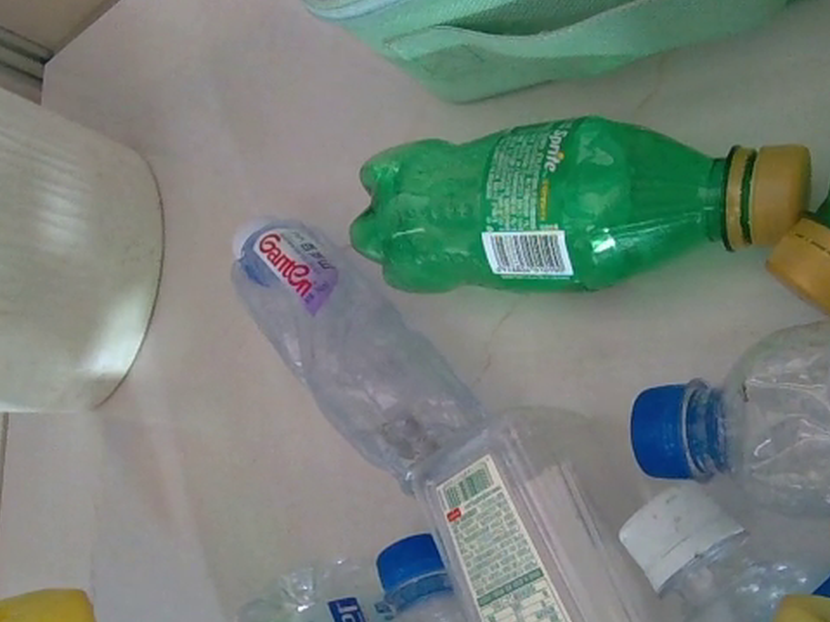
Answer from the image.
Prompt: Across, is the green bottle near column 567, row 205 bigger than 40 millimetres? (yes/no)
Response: Yes.

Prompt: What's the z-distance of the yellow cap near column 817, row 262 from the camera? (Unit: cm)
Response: Roughly 18.0 centimetres from the viewpoint.

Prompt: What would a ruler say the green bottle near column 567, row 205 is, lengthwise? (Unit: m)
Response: My estimate is 0.152 metres.

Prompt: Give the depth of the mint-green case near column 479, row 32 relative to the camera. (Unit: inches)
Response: The camera is 9.6 inches from the mint-green case near column 479, row 32.

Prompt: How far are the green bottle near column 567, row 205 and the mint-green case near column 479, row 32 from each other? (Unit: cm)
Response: Around 8.0 centimetres.

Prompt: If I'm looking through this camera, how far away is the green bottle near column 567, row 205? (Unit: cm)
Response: About 21.6 centimetres from the camera.

